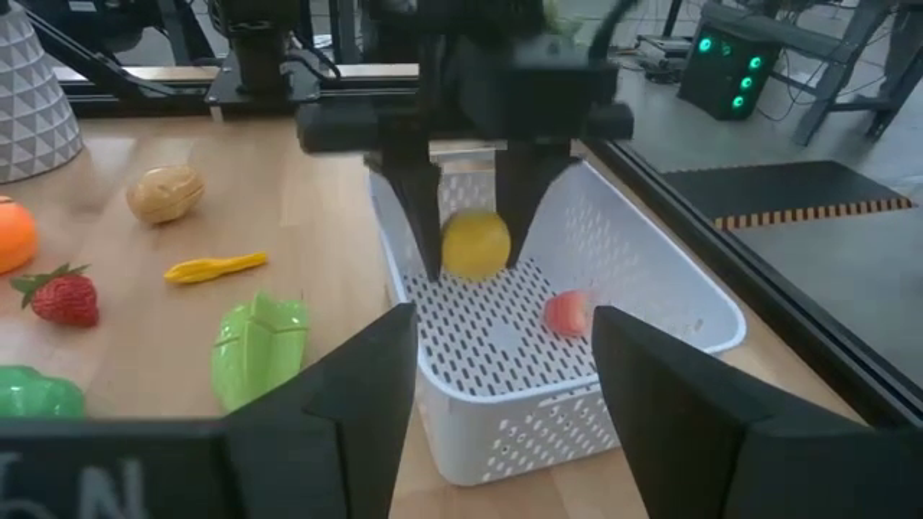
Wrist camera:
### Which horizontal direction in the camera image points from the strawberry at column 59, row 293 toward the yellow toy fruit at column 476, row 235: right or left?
right

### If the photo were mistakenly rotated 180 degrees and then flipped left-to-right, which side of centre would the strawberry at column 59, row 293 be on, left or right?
left

